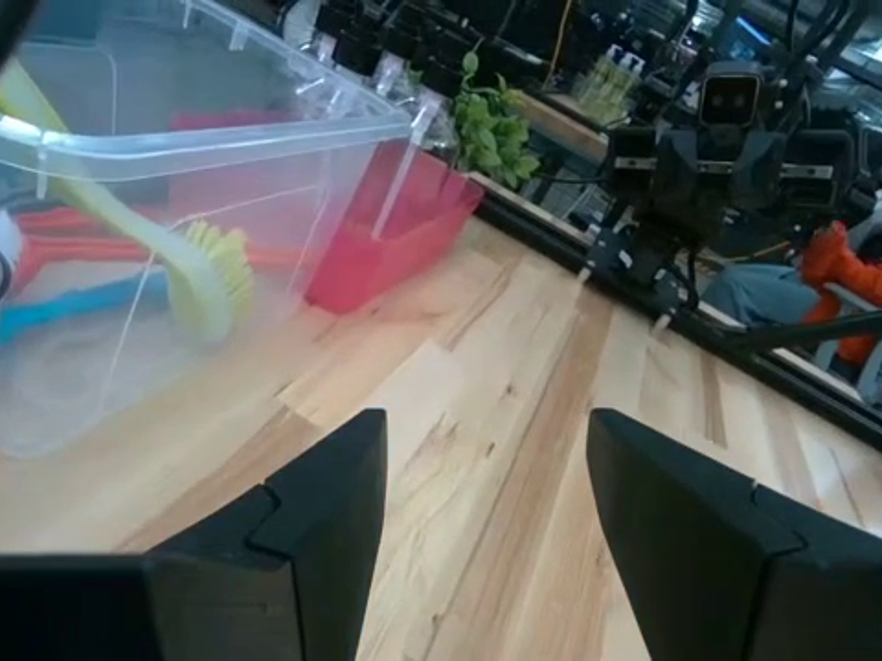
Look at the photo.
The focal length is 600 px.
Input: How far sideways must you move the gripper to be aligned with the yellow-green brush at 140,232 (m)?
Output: Should be 0.124m to the left.
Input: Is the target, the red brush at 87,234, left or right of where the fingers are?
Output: Left for the red brush at 87,234.
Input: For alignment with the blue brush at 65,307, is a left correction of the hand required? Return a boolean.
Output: true
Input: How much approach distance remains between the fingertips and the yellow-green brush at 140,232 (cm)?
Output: Around 13.0cm forward.
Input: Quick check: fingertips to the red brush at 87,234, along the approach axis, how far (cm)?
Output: About 10.7cm.
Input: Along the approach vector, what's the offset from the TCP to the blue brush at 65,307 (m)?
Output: Around 0.118m forward.
